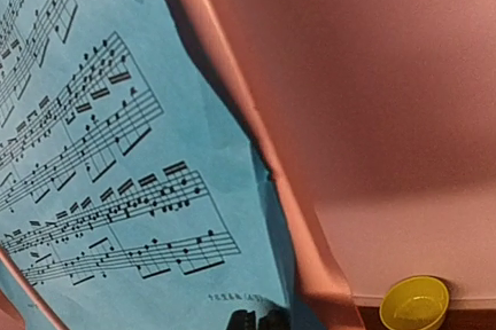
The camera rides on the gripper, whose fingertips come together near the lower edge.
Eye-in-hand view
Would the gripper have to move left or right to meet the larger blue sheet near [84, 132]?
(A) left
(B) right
A

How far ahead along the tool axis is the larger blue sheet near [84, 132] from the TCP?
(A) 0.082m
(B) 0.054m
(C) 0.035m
C

